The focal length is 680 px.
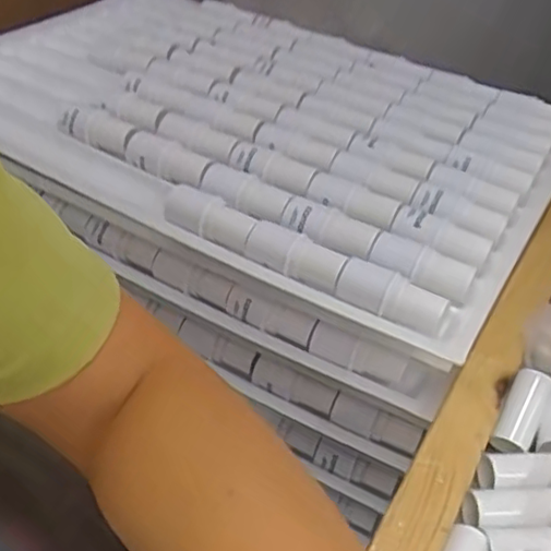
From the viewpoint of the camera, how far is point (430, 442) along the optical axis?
1.169 ft

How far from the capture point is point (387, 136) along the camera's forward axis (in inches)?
19.15

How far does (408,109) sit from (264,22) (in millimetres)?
182

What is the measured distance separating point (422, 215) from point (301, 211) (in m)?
0.07

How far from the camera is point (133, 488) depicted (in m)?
0.26

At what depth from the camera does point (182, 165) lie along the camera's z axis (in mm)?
432

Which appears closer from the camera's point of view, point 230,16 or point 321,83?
point 321,83

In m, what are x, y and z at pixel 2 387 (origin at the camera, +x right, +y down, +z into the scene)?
(-0.102, 0.042, 0.250)

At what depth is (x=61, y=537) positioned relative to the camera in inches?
26.26

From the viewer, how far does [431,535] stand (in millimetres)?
306

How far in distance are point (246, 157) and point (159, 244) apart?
0.260ft

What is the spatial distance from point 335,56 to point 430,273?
0.27 m

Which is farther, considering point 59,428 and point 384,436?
point 384,436

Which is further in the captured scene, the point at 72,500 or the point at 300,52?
the point at 72,500

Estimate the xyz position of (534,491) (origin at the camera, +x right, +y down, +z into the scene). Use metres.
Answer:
(0.129, 0.108, 0.337)

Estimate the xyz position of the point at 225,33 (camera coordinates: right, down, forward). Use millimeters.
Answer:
(-44, -209, 592)

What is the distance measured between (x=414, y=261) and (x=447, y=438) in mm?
98

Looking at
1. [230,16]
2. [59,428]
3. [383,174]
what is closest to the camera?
[59,428]

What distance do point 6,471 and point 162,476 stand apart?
0.51 m

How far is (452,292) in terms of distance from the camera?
0.36m

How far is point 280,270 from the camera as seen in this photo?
14.78 inches

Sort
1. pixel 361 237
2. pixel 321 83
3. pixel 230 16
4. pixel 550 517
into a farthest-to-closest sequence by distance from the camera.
pixel 230 16 → pixel 321 83 → pixel 361 237 → pixel 550 517

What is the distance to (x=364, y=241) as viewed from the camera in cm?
38.6
